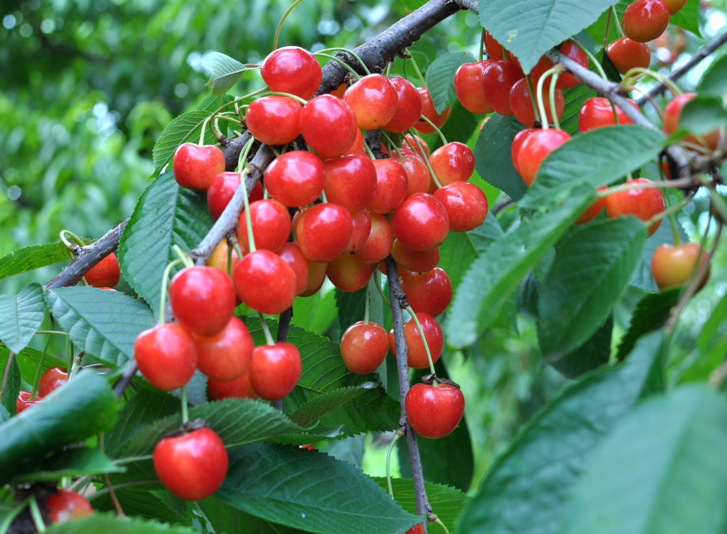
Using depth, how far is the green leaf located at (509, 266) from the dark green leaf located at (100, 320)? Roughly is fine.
About 15 cm.
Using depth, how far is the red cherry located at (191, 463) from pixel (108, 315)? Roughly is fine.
About 9 cm.
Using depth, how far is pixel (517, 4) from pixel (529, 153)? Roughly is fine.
About 7 cm.
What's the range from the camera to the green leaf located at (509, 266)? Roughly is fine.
About 21 cm.
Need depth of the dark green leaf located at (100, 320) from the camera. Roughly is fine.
About 28 cm.
